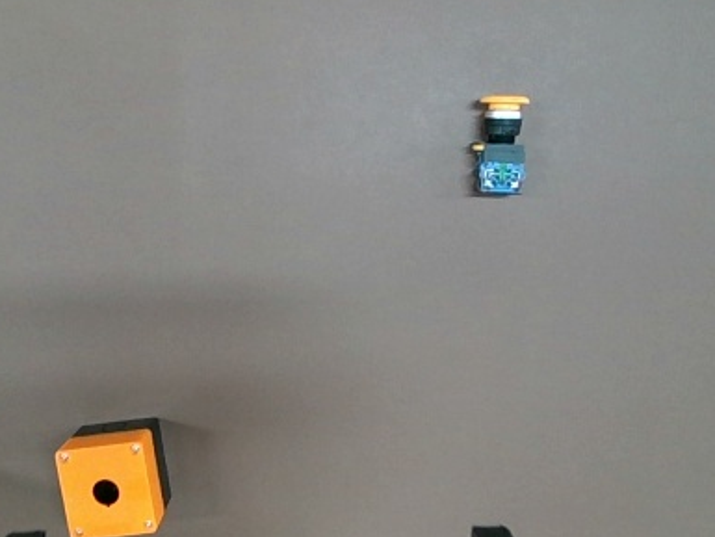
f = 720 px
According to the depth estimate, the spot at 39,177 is 58.5 cm from the camera.
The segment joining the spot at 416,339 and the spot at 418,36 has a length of 24.9 cm.
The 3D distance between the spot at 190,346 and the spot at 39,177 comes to 19.0 cm.
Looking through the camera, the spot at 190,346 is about 60.8 cm away.
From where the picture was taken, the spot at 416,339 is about 61.8 cm away.
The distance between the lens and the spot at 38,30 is 57.1 cm.
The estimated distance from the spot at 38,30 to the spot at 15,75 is 4.1 cm.
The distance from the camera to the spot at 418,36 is 58.7 cm.
